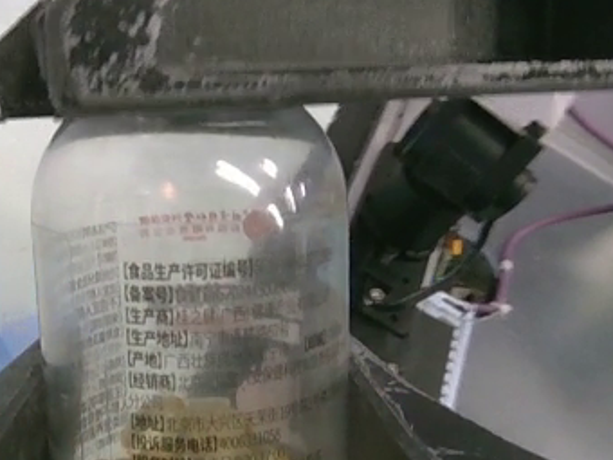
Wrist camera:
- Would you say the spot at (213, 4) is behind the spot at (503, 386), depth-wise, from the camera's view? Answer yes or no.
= no
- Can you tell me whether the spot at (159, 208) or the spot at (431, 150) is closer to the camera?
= spot at (159, 208)
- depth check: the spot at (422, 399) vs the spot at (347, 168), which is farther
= spot at (347, 168)
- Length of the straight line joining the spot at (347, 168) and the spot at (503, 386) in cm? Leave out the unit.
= 22.6
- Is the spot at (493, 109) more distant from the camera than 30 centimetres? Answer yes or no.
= yes
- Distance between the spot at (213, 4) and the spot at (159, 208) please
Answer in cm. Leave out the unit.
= 3.0
